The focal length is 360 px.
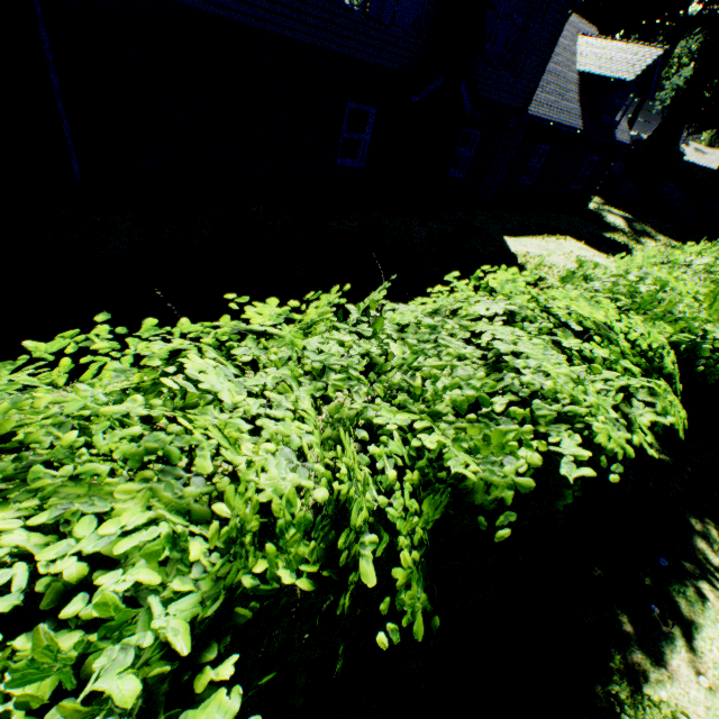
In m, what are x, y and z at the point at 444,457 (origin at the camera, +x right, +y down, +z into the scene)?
(0.47, 0.55, 2.01)

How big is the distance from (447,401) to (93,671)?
2.17 m

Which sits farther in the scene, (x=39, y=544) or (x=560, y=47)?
(x=560, y=47)

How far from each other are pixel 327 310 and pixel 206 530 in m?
1.77

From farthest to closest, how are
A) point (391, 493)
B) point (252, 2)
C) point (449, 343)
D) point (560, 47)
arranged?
point (560, 47) > point (252, 2) > point (449, 343) > point (391, 493)

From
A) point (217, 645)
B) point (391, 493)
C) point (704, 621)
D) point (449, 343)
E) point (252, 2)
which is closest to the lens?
point (217, 645)

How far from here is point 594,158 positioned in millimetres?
18766

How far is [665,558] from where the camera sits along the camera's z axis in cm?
443

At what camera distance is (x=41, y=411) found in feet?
6.10

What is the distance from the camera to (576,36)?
59.0 ft

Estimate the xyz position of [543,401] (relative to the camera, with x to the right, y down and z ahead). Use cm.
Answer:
(120, 28, 236)

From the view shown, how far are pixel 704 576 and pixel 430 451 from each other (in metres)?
5.13

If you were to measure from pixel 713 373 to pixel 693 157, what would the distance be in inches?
2872

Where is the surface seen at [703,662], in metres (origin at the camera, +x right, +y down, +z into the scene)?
(3.44, 3.02, 3.59)

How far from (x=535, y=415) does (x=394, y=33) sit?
453 inches

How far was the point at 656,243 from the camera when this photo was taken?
1862cm

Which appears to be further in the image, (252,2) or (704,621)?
(252,2)

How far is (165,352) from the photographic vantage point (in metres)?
2.19

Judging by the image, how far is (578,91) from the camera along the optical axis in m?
16.7

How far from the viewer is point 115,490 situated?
1584 millimetres

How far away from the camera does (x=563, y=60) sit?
1648cm

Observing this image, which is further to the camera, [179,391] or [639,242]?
[639,242]

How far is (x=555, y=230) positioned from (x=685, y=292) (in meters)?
10.5
